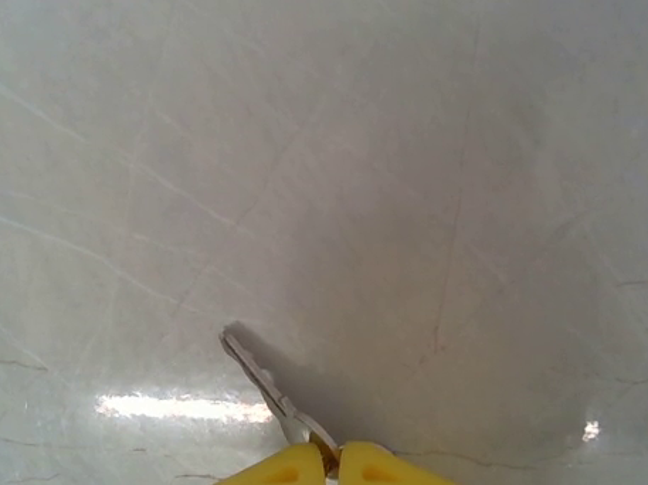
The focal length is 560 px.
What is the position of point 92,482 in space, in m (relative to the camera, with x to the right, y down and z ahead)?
(-0.046, 0.048, 0.108)

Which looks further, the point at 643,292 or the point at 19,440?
the point at 19,440

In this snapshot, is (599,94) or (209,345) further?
(209,345)

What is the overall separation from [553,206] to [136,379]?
7.5 centimetres

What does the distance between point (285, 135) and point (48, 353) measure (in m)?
0.061

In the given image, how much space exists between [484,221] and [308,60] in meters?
0.034

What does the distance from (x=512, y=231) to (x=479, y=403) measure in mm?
29

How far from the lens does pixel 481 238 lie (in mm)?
82

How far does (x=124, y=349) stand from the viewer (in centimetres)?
9.8

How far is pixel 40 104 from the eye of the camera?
8.9 cm

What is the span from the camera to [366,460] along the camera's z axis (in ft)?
0.271

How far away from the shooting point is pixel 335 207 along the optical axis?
0.085 m

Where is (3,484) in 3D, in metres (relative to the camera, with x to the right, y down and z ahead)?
(-0.067, 0.050, 0.112)

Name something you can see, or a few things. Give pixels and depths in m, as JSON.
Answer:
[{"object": "key", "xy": [264, 375], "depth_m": 0.094}, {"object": "worktop", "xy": [514, 135], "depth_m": 0.077}]

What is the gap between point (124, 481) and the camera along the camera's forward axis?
10.6cm

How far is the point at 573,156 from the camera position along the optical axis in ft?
0.251

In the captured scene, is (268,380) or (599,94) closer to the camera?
(599,94)

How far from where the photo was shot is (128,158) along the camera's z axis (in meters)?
0.088
